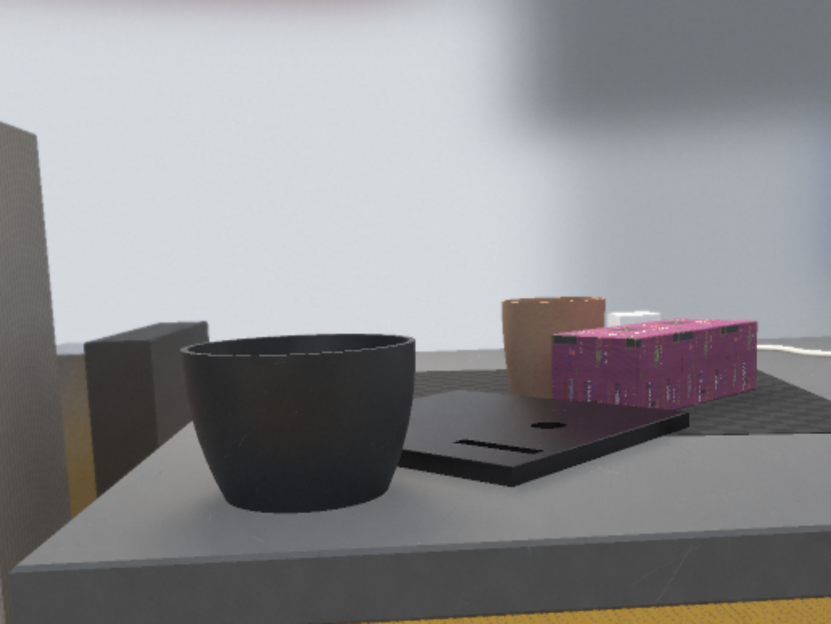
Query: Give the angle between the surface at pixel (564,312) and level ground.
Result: about 89°
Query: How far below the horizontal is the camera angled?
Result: about 3°
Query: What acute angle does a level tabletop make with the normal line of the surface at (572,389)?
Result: about 0°
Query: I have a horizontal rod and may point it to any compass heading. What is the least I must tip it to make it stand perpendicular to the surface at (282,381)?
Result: about 3°
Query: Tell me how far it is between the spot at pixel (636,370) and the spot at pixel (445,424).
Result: about 13.4 centimeters
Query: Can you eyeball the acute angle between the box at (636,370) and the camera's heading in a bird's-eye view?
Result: about 47°
